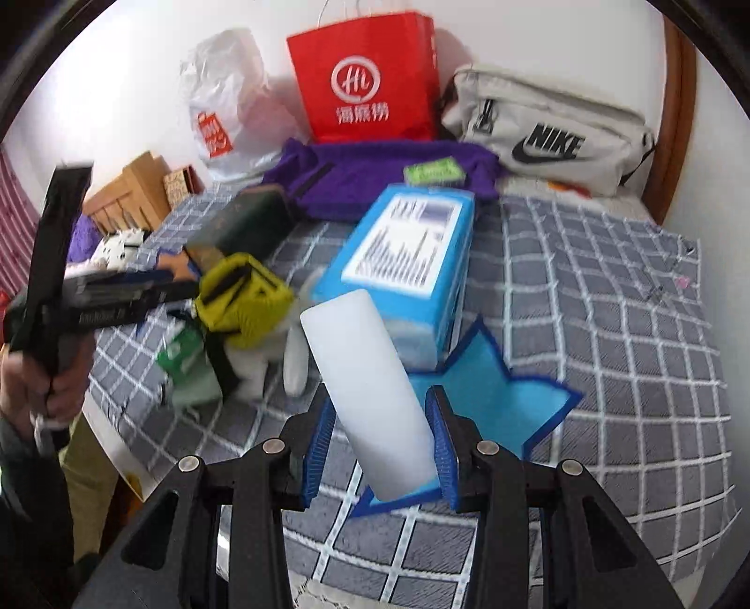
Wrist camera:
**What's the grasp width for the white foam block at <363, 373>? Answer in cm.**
3.0 cm

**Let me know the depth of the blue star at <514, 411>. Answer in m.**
Estimated at 0.171 m.

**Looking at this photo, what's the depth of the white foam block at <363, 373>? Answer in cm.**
It's 10.7 cm away.

